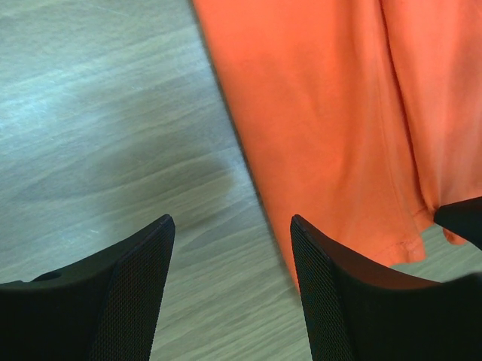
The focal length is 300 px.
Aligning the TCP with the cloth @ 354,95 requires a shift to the right.
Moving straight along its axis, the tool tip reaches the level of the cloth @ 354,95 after 9.3cm.
